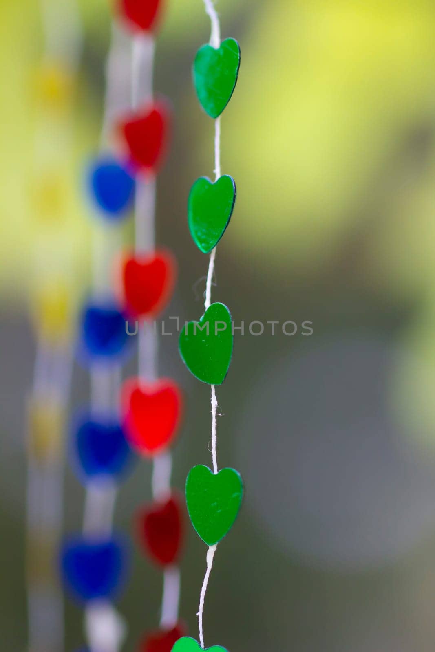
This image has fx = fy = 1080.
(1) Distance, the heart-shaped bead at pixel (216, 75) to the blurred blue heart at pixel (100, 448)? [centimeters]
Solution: 12.9cm
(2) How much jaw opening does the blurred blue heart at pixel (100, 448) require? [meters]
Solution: 0.017m
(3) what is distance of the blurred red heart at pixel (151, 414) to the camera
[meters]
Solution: 0.286m
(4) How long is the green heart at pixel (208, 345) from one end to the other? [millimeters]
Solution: 17mm
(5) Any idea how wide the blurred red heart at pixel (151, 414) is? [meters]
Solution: 0.015m
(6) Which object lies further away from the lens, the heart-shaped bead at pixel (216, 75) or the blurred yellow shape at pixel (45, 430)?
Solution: the blurred yellow shape
